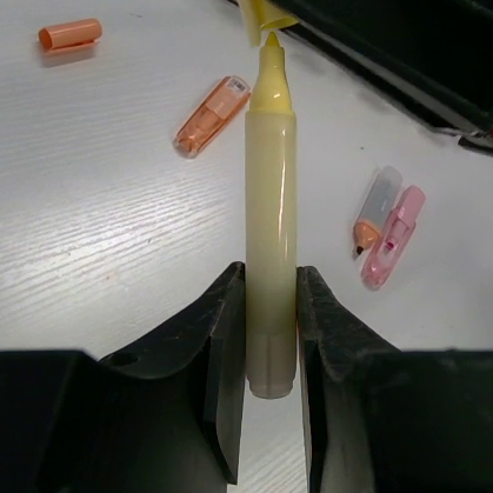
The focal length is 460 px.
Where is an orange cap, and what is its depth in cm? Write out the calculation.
Location: (59, 39)
Edges: (40, 43), (101, 30)
Apparent size = sqrt((101 - 40)^2 + (43 - 30)^2) = 62 px
True size ≈ 4.2 cm
Depth = focal length * true size / apparent size = 460 * 4.2 / 62 = 31.2 cm
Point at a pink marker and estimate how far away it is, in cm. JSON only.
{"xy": [388, 248], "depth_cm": 39.4}
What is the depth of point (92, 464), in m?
0.032
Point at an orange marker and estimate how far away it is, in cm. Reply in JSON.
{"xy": [384, 193], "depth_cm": 41.7}
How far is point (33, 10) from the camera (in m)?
0.329
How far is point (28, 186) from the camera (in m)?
0.281
